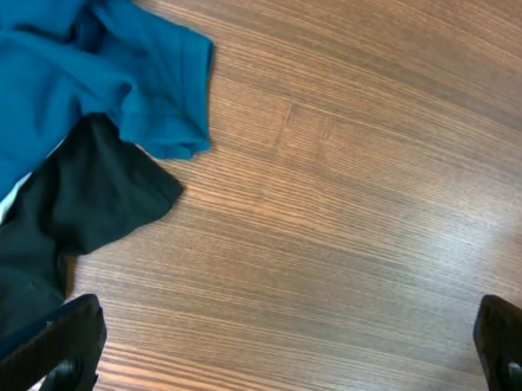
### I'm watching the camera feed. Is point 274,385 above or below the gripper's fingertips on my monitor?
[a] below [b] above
[a] below

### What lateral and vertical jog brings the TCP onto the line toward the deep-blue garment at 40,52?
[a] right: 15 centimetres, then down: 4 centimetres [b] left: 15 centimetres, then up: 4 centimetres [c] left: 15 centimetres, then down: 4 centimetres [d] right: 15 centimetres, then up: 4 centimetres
[b] left: 15 centimetres, then up: 4 centimetres

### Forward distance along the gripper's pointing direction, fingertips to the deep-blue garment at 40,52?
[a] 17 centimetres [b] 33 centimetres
[a] 17 centimetres

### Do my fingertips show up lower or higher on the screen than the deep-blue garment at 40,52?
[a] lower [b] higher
[a] lower

